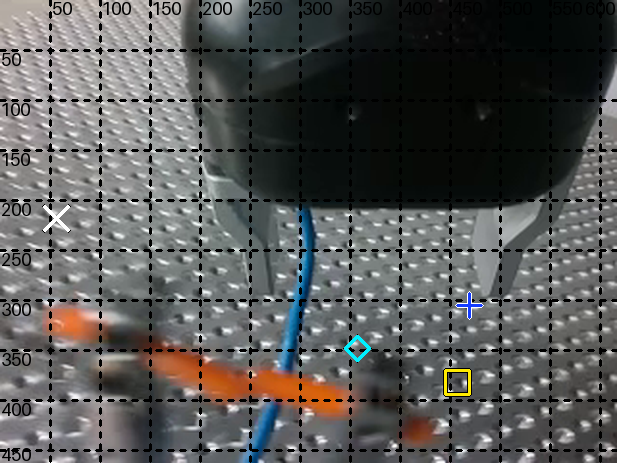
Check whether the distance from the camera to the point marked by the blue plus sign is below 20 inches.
yep
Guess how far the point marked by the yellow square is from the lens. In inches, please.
11.4 inches
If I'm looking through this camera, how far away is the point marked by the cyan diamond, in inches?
11.5 inches
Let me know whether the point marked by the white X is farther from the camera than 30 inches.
nope
